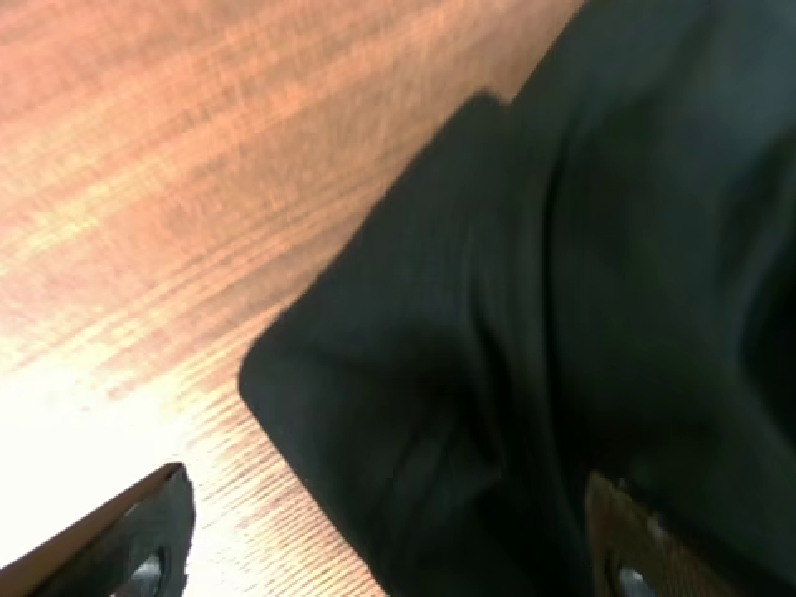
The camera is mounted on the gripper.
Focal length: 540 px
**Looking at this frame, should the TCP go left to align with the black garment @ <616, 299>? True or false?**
False.

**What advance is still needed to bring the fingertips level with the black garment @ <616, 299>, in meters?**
Counting only the direction the gripper points, the black garment @ <616, 299> is ahead of the jaw tips by 0.09 meters.

